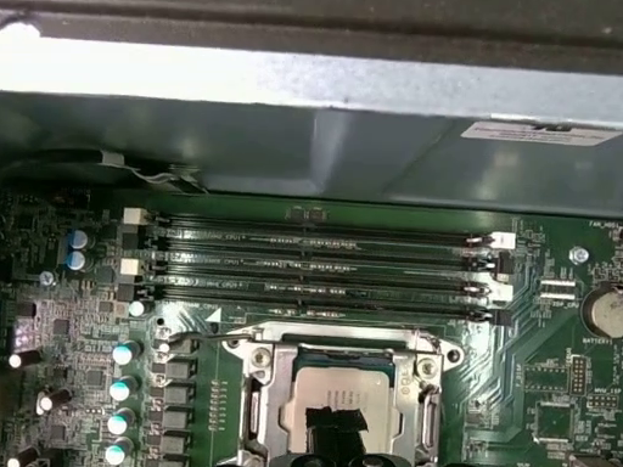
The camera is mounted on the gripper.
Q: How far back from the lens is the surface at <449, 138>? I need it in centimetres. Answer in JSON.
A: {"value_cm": 11.1}
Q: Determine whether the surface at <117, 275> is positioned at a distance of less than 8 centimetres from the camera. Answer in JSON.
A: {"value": false}
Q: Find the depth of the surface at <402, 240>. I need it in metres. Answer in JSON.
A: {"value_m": 0.206}
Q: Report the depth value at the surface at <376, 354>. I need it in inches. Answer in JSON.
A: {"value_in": 7.9}
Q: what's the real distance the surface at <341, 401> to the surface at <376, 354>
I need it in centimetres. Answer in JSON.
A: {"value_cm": 2.4}
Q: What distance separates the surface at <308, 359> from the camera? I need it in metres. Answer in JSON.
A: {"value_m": 0.199}
